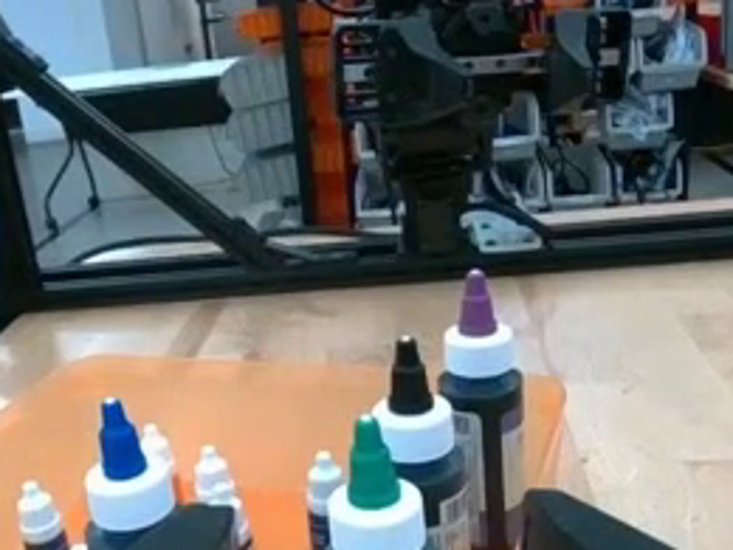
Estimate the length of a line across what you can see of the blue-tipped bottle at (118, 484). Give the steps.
Actual size: about 2.8 cm
Endpoints: (85, 486), (170, 481)
Apparent size = sqrt((170 - 85)^2 + (486 - 481)^2) = 85 px
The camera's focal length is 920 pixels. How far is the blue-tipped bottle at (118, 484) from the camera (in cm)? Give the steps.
Distance = focal length * actual size / apparent size = 920 * 2.8 / 85 = 30.3 cm
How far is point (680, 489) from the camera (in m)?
0.423
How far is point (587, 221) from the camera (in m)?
0.780
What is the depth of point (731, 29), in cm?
184.3
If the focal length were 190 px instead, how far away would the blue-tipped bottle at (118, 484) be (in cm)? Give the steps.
Distance = focal length * actual size / apparent size = 190 * 2.8 / 85 = 6.3 cm
